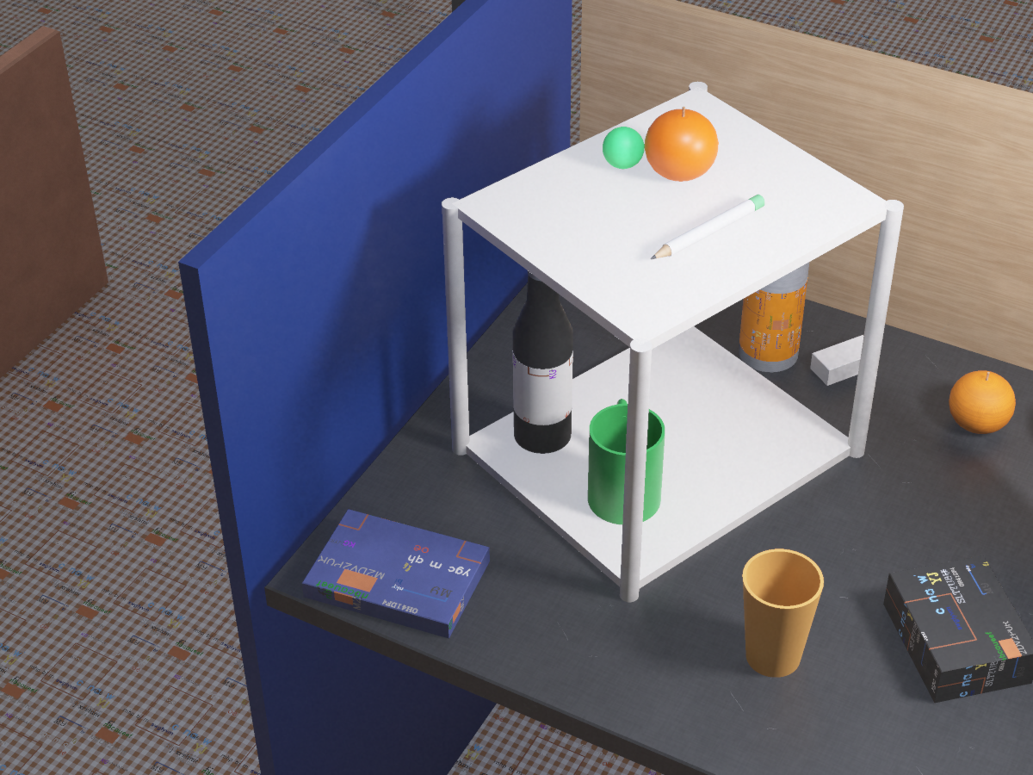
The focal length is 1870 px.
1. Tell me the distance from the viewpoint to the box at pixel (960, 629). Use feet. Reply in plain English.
The camera sees the box at pixel (960, 629) at a depth of 5.6 feet.
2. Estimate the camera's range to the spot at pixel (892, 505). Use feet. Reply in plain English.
The spot at pixel (892, 505) appears at a camera distance of 6.2 feet.
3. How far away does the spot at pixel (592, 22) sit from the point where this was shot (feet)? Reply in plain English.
The camera sees the spot at pixel (592, 22) at a depth of 6.8 feet.
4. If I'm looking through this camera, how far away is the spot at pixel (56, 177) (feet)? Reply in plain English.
The spot at pixel (56, 177) has a depth from the camera of 10.0 feet.
